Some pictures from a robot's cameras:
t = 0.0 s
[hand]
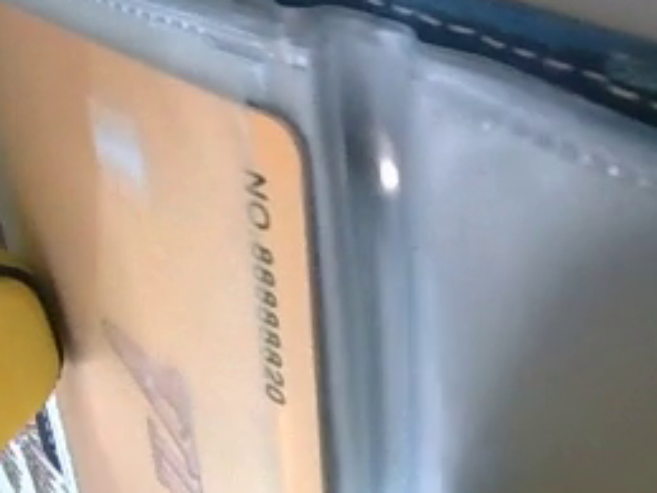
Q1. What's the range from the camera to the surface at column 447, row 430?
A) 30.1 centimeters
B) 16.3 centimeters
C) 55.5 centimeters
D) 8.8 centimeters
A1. D

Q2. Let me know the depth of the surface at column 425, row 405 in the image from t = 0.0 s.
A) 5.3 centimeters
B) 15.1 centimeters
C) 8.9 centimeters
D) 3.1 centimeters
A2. C

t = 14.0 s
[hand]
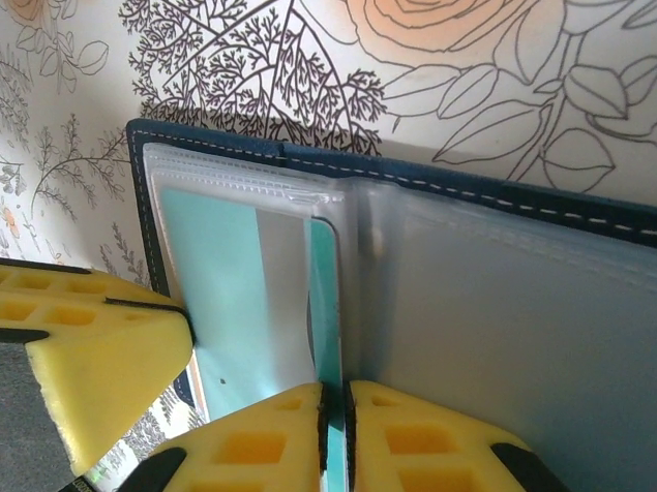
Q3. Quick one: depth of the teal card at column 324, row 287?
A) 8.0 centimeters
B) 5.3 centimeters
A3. A

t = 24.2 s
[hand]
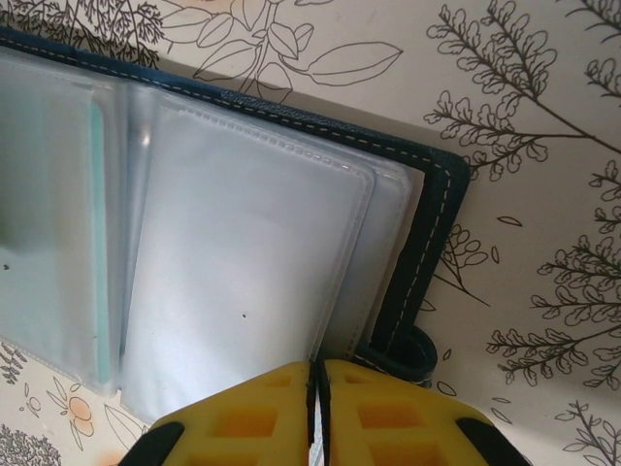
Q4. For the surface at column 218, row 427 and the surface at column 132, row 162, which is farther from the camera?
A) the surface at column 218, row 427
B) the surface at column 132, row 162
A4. B

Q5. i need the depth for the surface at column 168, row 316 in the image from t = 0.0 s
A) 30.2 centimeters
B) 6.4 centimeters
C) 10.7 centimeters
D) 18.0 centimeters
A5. C

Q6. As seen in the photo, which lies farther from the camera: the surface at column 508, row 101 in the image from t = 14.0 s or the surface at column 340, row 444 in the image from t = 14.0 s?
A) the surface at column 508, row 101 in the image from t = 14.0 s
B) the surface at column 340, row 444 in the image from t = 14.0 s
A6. B

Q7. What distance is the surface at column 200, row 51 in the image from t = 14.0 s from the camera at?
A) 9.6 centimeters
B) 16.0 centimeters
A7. A

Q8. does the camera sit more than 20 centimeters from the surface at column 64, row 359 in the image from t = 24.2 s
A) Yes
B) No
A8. B

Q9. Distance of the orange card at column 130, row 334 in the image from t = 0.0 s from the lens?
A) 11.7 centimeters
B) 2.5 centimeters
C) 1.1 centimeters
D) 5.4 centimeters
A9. A

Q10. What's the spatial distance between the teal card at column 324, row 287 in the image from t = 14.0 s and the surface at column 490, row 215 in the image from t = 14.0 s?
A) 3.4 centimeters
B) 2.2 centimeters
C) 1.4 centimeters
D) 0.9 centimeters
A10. A

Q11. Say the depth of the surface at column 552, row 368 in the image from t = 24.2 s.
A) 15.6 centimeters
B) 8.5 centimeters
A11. B

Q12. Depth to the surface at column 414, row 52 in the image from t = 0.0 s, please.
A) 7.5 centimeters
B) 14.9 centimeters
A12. A

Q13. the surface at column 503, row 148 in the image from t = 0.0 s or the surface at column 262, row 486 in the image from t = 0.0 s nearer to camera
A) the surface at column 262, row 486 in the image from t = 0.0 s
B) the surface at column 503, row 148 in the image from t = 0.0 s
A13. B

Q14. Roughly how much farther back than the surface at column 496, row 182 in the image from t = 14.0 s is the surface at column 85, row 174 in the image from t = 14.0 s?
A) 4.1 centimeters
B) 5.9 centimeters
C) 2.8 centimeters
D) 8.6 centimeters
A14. D

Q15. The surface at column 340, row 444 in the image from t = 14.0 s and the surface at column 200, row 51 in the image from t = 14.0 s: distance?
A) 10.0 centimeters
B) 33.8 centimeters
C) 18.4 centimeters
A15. A

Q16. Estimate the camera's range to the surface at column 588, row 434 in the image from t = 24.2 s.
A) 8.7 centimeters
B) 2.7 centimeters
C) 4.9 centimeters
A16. A

